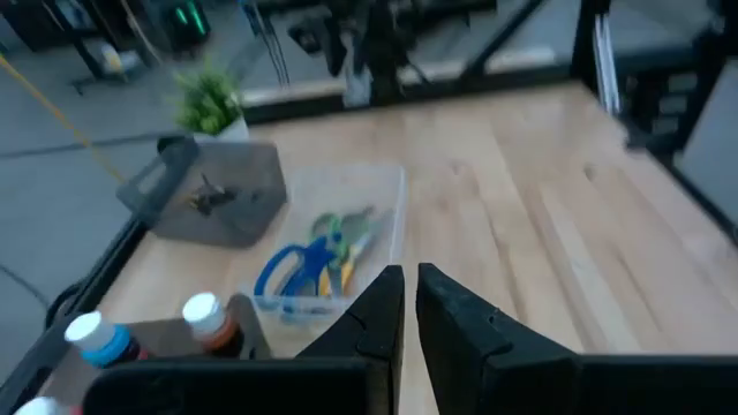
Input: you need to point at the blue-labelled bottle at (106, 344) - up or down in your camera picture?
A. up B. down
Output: B. down
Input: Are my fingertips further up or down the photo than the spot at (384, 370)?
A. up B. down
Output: A. up
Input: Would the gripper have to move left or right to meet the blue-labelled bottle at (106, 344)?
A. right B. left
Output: B. left
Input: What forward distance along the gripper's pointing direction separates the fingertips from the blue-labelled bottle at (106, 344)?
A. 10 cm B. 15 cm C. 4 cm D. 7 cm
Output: B. 15 cm
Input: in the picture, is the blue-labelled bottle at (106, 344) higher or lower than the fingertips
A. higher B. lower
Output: B. lower
